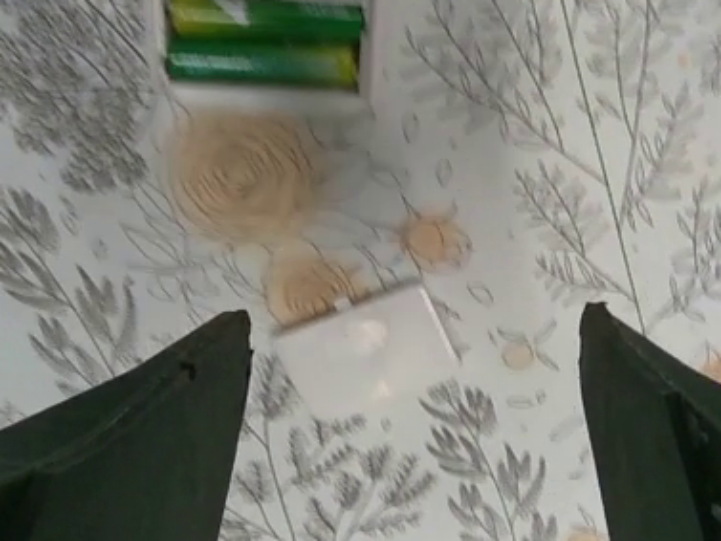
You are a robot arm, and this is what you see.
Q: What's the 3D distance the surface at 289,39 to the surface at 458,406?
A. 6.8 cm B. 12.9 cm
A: B
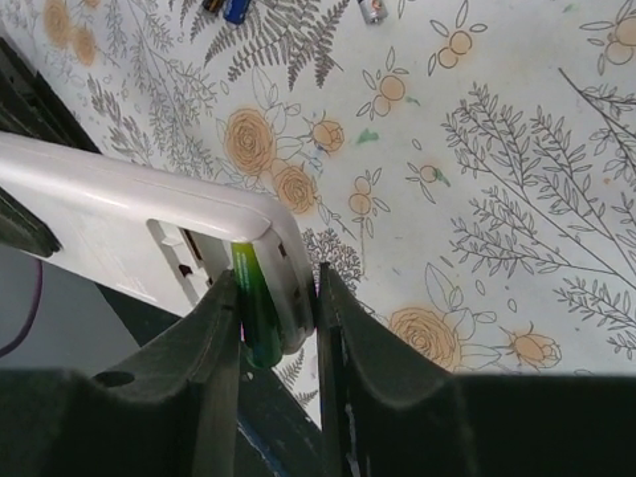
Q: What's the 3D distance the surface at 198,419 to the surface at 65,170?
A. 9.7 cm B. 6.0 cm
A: A
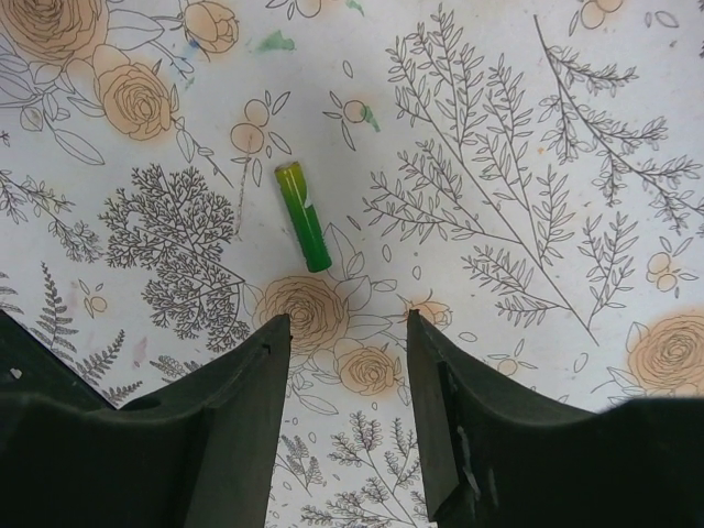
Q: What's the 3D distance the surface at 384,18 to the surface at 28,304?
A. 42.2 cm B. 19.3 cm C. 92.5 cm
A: B
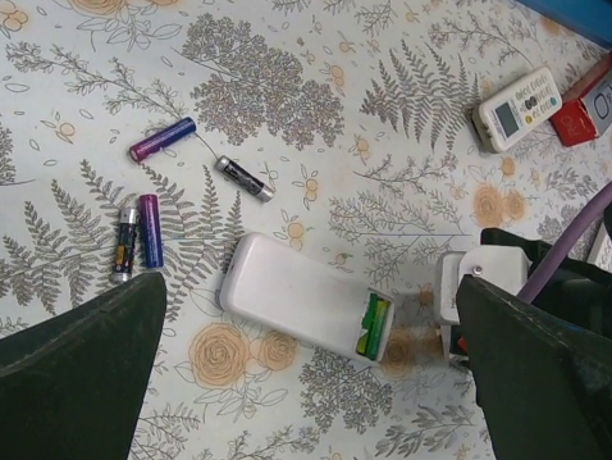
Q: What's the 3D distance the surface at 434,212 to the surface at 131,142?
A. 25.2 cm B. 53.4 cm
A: A
